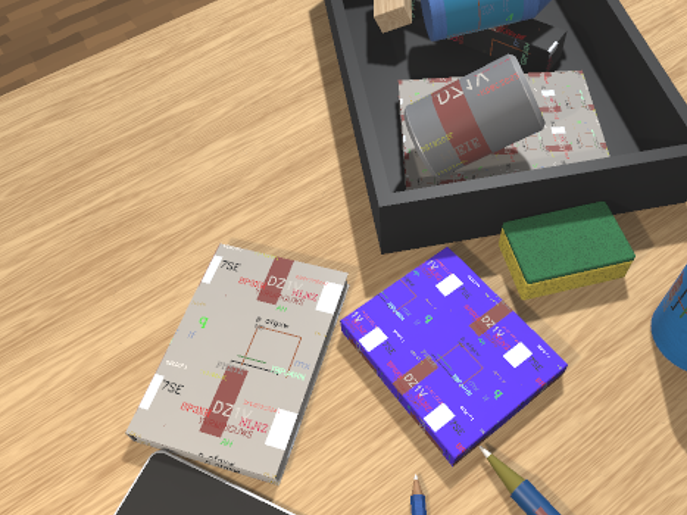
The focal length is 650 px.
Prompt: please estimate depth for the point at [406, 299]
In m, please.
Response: 0.558m.

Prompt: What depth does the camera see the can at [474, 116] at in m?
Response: 0.552m.

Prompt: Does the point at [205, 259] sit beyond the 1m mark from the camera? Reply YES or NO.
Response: NO.

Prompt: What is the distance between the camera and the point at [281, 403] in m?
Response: 0.519m.

